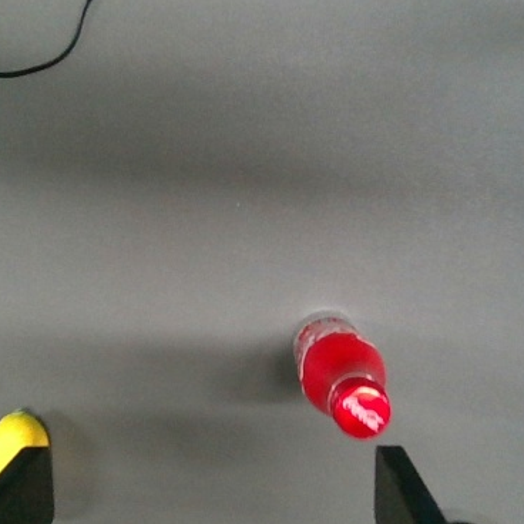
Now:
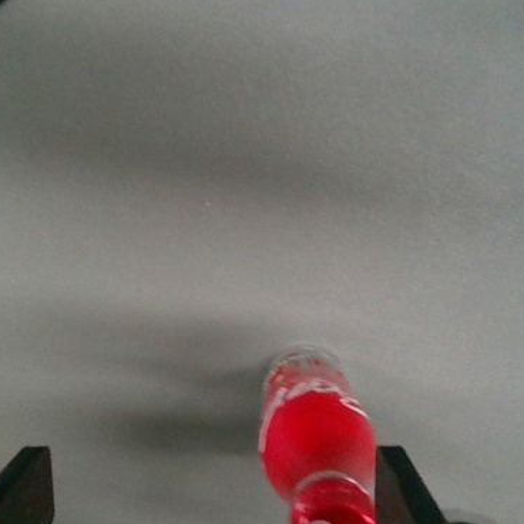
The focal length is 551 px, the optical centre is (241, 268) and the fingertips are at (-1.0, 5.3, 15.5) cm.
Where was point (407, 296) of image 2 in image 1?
[402, 266]
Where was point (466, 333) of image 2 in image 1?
[450, 292]
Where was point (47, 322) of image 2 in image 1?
[115, 309]
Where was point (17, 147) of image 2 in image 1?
[83, 171]
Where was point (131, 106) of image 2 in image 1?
[172, 131]
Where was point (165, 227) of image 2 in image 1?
[205, 225]
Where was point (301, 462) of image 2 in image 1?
[331, 373]
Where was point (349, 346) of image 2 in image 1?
[359, 309]
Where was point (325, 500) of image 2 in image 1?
[352, 388]
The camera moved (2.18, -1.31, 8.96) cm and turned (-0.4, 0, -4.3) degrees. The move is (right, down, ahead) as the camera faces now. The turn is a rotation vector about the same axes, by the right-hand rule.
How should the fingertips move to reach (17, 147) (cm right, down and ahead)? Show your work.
Match in image 1: (83, 171)
Lens distortion: small
Corrected for the turn = (83, 171) rotated by (0.4, 0, 4.3) degrees = (91, 155)
Shift in x = 91 - 17 = 74 px
Pixels from centre = 91 - 241 = -150 px
Depth = (focal length · move right - pixels from centre · move ahead) / shift = (551 · 2.18 - (-150) · 8.96) / 74 = (1201.18 - (-1344)) / 74 = 2545.18 / 74 = 34.4 cm
Right of the camera = (x - centre x) · depth / focal length = (17 - 241) · 34.4 / 551 = -14.0 cm
Down from the camera = (y - centre y) · depth / focal length = (147 - 268) · 34.4 / 551 = -7.6 cm
From the fingertips = (right, down, depth) - fingertips = (-14.0, -7.6, 34.4) - (-1.0, 5.3, 15.5) = (-13.0, -12.9, 18.9) cm
Is that point where the fingertips would close? no
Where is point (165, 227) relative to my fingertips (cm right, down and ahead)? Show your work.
Match in image 1: (205, 225)
Lens distortion: small
Corrected for the turn = (205, 225) rotated by (0.4, 0, 4.3) degrees = (208, 219)
Shift in x = 208 - 165 = 43 px
Pixels from centre = 208 - 241 = -33 px
Depth = (focal length · move right - pixels from centre · move ahead) / shift = (551 · 2.18 - (-33) · 8.96) / 43 = (1201.18 - (-295.68)) / 43 = 1496.86 / 43 = 34.8 cm
Right of the camera = (x - centre x) · depth / focal length = (165 - 241) · 34.8 / 551 = -4.8 cm
Down from the camera = (y - centre y) · depth / focal length = (227 - 268) · 34.8 / 551 = -2.6 cm
From the fingertips = (right, down, depth) - fingertips = (-4.8, -2.6, 34.8) - (-1.0, 5.3, 15.5) = (-3.8, -7.9, 19.3) cm
Is that point where the fingertips would close? no
